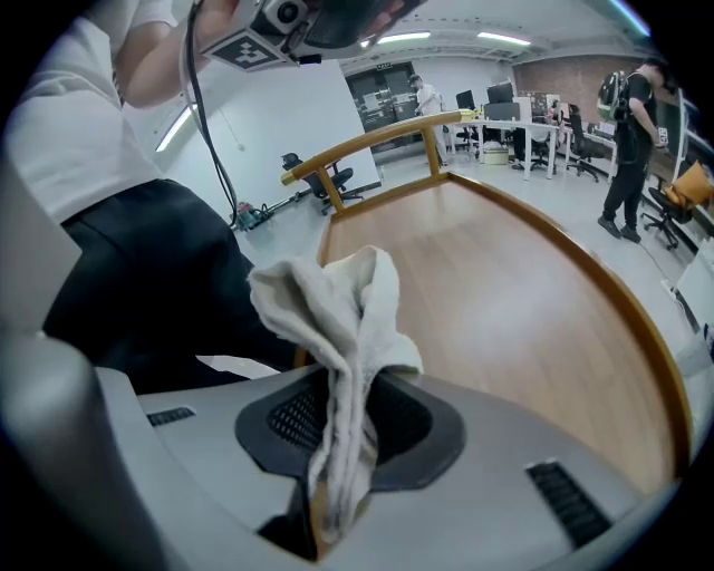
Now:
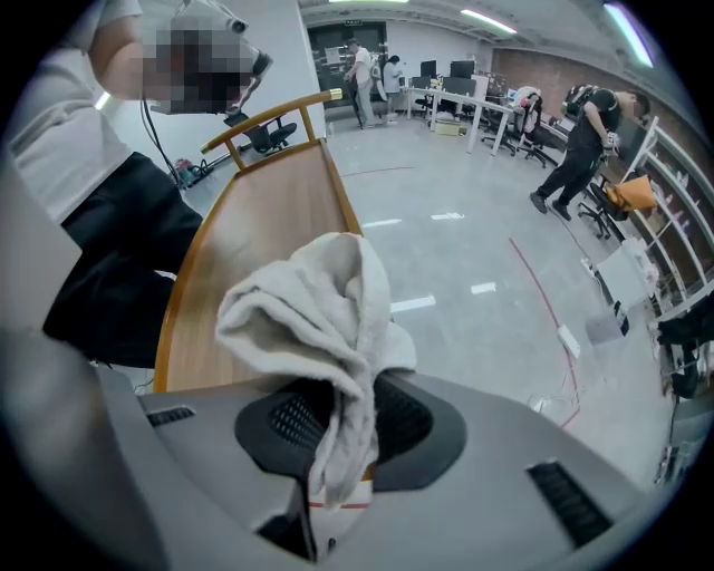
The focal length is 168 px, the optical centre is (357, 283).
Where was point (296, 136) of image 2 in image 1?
[353, 181]
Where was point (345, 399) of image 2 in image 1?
moved
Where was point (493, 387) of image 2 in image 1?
out of view
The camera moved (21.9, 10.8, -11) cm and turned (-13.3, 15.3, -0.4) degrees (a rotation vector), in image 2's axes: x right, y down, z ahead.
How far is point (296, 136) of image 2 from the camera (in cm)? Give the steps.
Match in image 1: (353, 181)
Lens distortion: too large to triangulate
Depth by eye ≈ 207.1 cm
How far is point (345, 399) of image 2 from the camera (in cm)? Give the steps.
Match in image 1: it moved, so can't triangulate
Depth by eye ≈ 7.4 cm
